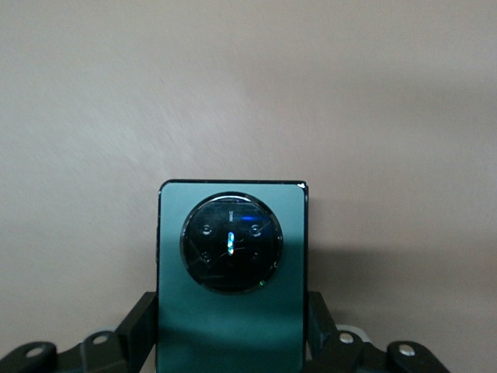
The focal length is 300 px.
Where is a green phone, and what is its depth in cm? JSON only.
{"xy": [232, 280], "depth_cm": 13.2}
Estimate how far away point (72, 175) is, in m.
0.172
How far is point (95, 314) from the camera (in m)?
0.169
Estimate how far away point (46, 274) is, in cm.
16.8
